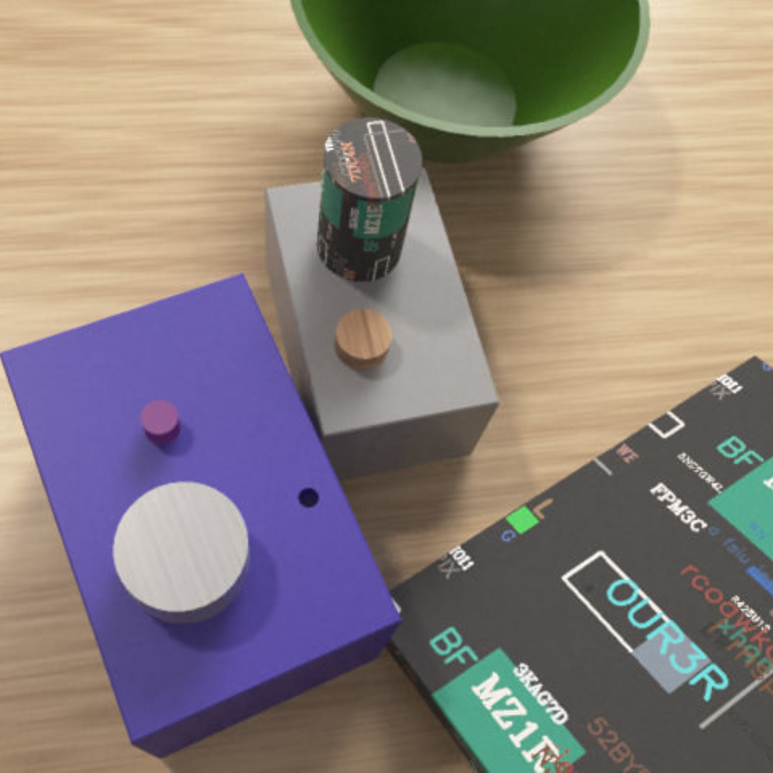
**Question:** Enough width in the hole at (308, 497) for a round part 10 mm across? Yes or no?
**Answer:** No.

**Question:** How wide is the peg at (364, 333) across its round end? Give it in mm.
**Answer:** 15 mm.

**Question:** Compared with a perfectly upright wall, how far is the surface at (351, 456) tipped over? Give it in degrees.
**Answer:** 0°.

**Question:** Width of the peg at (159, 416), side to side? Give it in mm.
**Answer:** 8 mm.

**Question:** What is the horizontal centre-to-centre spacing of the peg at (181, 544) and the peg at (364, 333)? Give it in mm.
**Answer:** 76 mm.

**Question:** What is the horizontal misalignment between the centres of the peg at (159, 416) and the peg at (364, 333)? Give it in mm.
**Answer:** 59 mm.

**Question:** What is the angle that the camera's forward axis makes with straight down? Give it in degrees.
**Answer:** 25°.

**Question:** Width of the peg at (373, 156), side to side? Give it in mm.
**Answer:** 24 mm.

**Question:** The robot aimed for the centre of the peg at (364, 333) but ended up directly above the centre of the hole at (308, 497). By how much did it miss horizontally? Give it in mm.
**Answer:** 51 mm.

